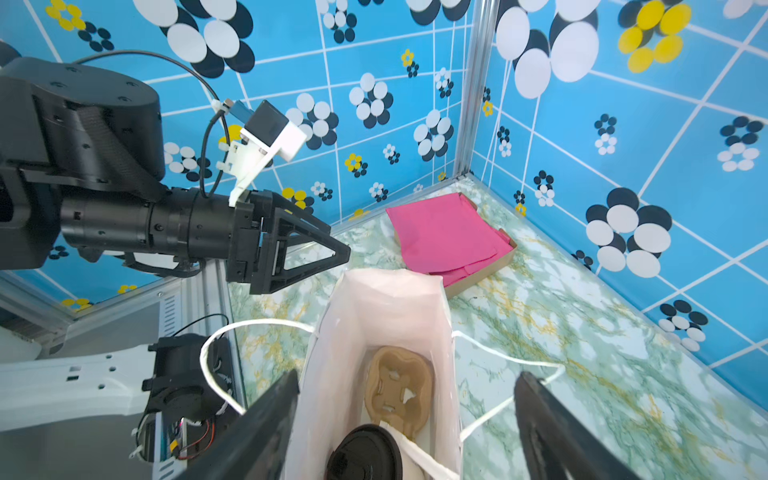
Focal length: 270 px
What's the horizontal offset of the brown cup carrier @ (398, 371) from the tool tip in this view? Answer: left 0.8 cm
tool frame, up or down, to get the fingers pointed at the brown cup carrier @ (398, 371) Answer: down
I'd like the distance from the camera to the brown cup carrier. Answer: roughly 45.5 cm
